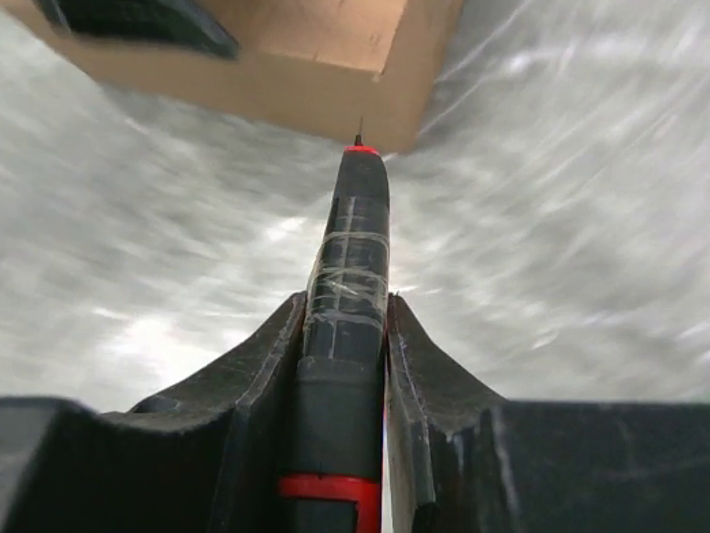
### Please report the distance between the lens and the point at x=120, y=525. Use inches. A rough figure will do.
I'd say 2 inches.

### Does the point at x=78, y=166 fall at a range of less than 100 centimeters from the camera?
yes

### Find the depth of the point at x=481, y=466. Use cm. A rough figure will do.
About 4 centimeters.

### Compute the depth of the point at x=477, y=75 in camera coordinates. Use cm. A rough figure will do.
Roughly 36 centimeters from the viewpoint.

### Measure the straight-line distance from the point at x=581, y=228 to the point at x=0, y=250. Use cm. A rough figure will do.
About 42 centimeters, straight-line.

